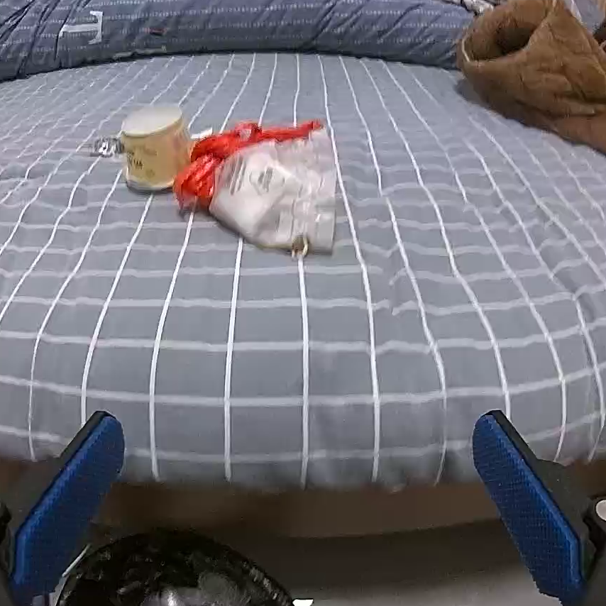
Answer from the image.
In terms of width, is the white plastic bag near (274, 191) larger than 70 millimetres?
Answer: yes
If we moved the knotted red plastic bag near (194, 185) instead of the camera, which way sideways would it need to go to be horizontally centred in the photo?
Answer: right
